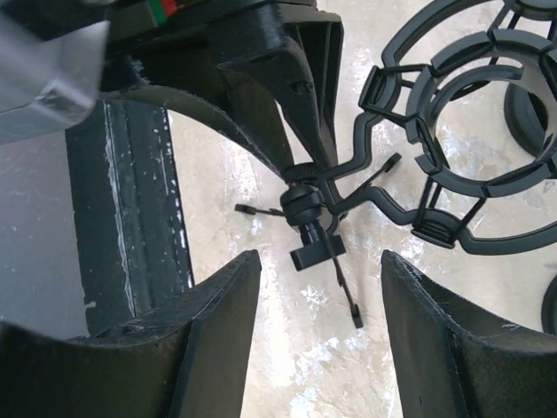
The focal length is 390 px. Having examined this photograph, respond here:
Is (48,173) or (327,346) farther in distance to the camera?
(48,173)

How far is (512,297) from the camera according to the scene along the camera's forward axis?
323 millimetres

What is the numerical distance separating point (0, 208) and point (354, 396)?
0.41 meters

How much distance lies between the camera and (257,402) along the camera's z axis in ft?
1.19

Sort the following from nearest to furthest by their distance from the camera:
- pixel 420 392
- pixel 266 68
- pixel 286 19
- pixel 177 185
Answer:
pixel 420 392 < pixel 286 19 < pixel 266 68 < pixel 177 185

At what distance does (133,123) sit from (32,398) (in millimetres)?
412

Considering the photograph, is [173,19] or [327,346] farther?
[327,346]

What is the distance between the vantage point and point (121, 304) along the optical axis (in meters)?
0.40

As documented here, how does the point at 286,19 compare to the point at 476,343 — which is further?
the point at 286,19

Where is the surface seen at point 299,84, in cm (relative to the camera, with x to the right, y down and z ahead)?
(0.8, -4.7, 14.8)

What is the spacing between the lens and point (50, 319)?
1.341ft

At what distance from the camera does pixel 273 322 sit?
0.37 metres

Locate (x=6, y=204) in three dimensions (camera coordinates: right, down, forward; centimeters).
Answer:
(-28.2, -0.4, 43.5)

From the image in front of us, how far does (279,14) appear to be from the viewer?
0.11 meters

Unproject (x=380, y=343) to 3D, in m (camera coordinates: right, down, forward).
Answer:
(0.094, 0.124, 0.344)

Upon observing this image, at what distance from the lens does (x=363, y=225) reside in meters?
0.36

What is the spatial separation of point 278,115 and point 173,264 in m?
0.23

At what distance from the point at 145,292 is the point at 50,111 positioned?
0.34m

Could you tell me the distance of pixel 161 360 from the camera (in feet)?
0.22

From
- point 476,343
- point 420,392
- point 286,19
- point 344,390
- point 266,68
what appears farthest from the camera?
point 344,390

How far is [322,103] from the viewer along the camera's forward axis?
18.8 centimetres

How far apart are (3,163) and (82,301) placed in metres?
0.17
